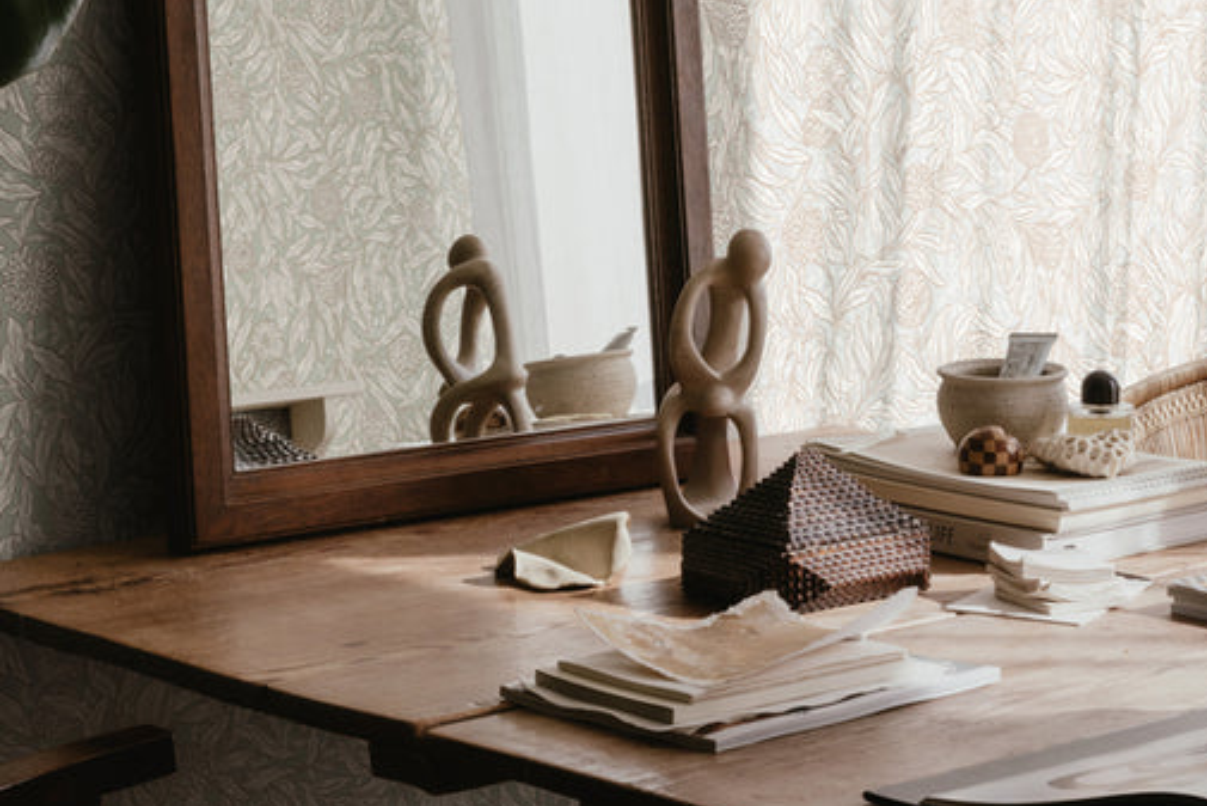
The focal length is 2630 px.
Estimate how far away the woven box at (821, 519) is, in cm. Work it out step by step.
Edges: (682, 541), (930, 542)
Actual span ≈ 19.8 cm
Apparent span = √((930 − 682)² + (542 − 541)²) = 248 px
Depth = focal length × actual span ÷ apparent span = 2630 × 19.8 ÷ 248 = 210.0 cm
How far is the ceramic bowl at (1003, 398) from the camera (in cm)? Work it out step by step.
Edges: (936, 404), (1069, 404)
Actual span ≈ 11.8 cm
Apparent span = 1069 − 936 = 133 px
Depth = focal length × actual span ÷ apparent span = 2630 × 11.8 ÷ 133 = 233.3 cm
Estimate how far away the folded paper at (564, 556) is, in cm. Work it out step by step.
Edges: (498, 579), (631, 541)
Actual span ≈ 11.6 cm
Apparent span = √((631 − 498)² + (579 − 541)²) = 138 px
Depth = focal length × actual span ÷ apparent span = 2630 × 11.6 ÷ 138 = 221.1 cm
